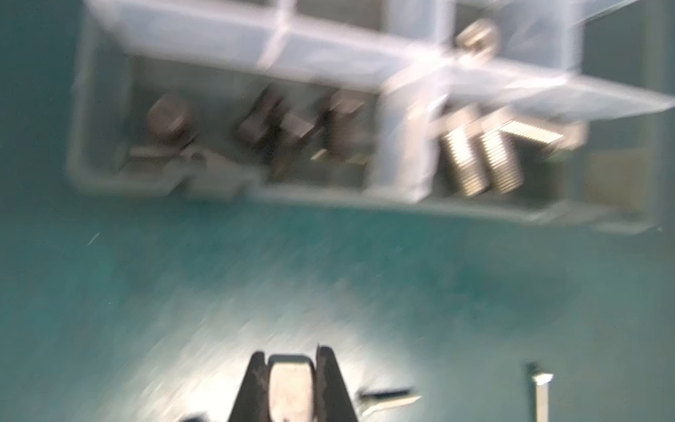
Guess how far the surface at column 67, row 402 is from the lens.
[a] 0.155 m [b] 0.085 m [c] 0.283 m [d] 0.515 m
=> a
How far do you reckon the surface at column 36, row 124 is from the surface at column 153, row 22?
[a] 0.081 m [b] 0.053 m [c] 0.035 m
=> a
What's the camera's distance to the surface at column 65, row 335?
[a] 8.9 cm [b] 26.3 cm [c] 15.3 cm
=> c
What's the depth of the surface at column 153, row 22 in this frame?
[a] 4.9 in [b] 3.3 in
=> a
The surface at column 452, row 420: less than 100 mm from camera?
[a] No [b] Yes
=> a
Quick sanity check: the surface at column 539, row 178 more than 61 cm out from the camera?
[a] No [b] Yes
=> a
